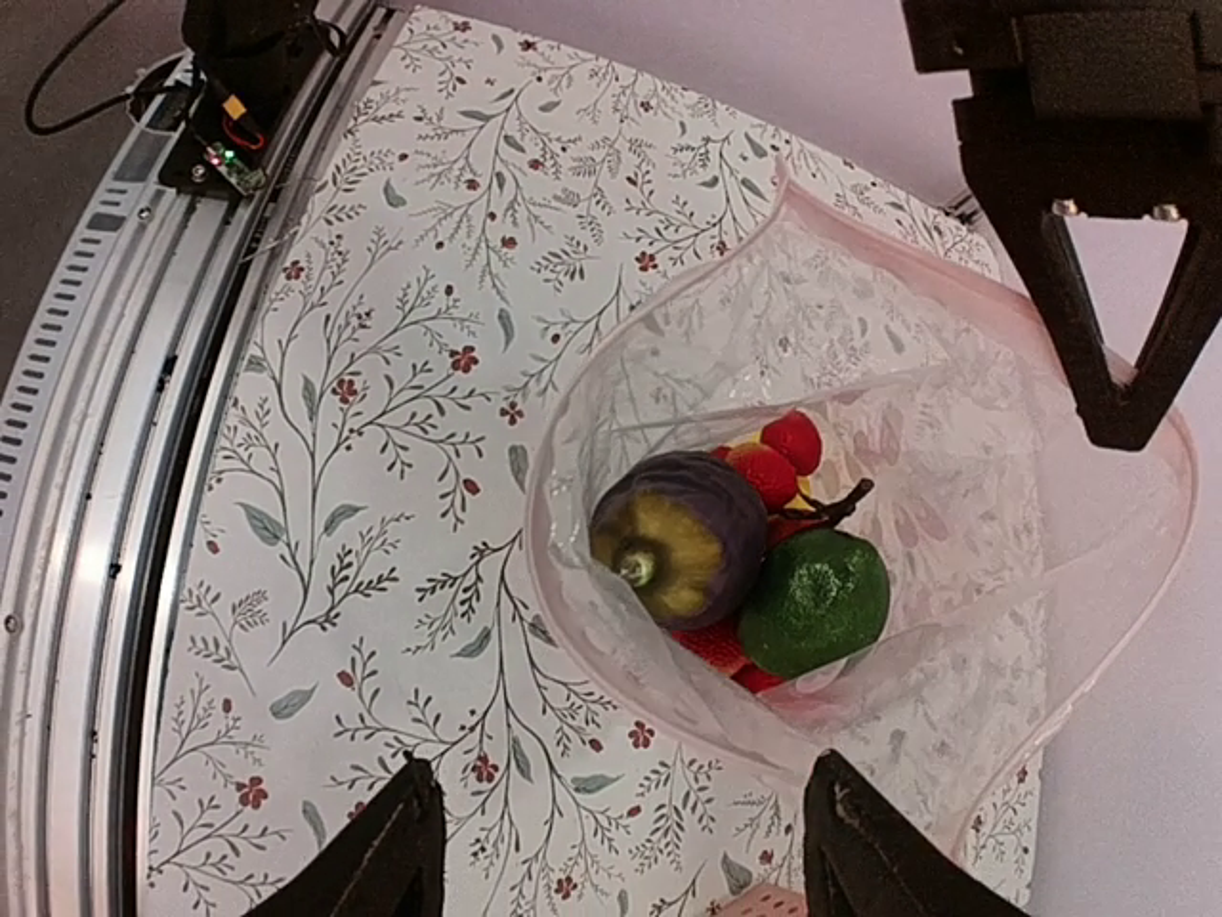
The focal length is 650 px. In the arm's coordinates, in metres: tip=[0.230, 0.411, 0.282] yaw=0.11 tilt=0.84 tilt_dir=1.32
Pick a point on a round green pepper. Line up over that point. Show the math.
Round green pepper: pixel (816, 595)
Where the gripper would land: (442, 701)
Offset right in the image ≈ 0.134 m
Offset up in the image ≈ 0.046 m
Image right, in the arm's axes = (cos(yaw), sin(yaw)) = (cos(0.11), sin(0.11)) = (0.994, 0.110)
Image up, in the arm's axes = (-sin(yaw), cos(yaw)) = (-0.110, 0.994)
Move = offset right · image right + offset up · image up = 0.134 · (0.994, 0.110) + 0.046 · (-0.110, 0.994) = (0.128, 0.060) m
New position = tip + move = (0.230, 0.411) + (0.128, 0.060) = (0.358, 0.471) m
Length of the move = √(0.128² + 0.060²) = 0.141 m
Lined up before moving (within 0.02 m)? 0.141 ≥ 0.02, so no
